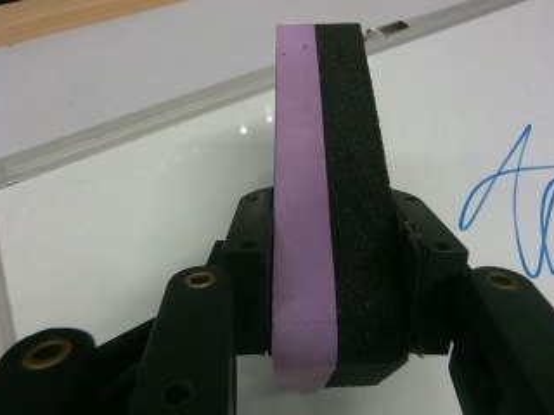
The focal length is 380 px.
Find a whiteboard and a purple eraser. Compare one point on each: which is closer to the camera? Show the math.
Whiteboard: at (530, 82), depth ≈ 21.7 cm
Purple eraser: at (303, 282), depth ≈ 8.2 cm
Depths: 8.2 < 21.7
Closer to the camera: purple eraser
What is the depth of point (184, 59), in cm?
23.1
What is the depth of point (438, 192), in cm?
17.2
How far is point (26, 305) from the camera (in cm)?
14.0
